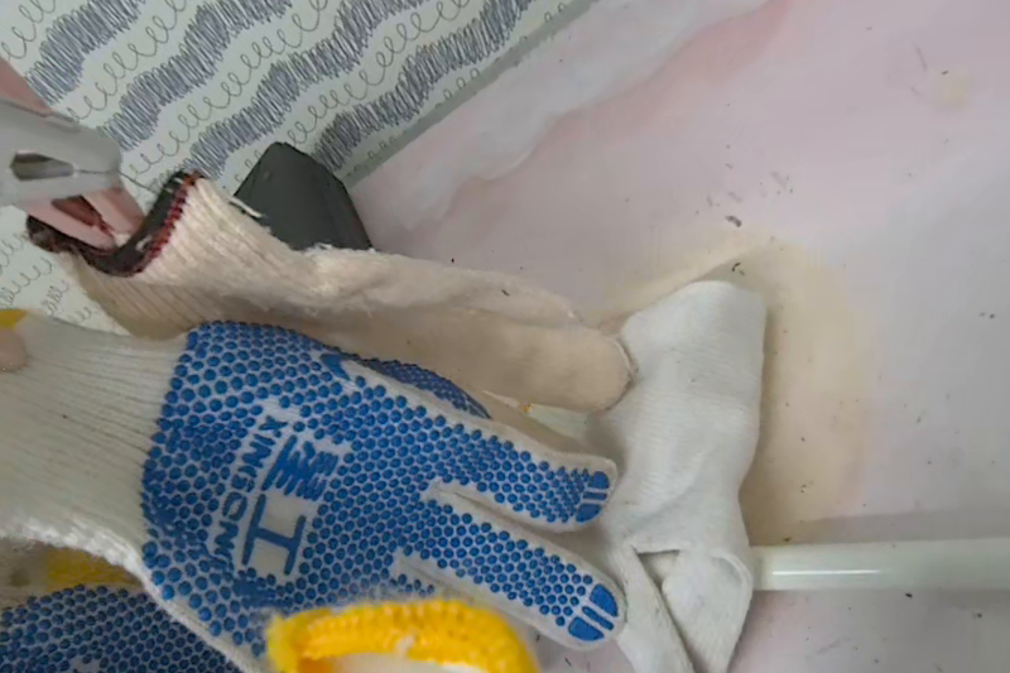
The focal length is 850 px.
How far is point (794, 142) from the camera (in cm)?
35.5
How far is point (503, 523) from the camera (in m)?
0.256
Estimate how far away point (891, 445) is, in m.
0.279
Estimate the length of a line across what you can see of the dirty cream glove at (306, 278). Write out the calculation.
Actual size ≈ 18.8 cm
Edge pixels: (30, 230), (599, 330)
Apparent size = √((599 - 30)² + (330 - 230)²) = 578 px
